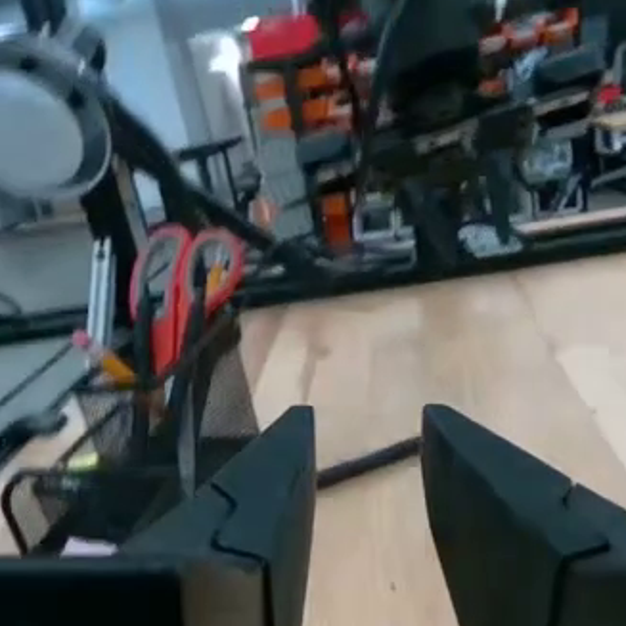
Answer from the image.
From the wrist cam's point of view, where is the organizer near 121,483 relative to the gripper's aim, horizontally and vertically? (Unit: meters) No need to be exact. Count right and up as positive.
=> -0.11, -0.14
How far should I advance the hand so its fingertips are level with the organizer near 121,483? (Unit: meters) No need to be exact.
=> 0.18
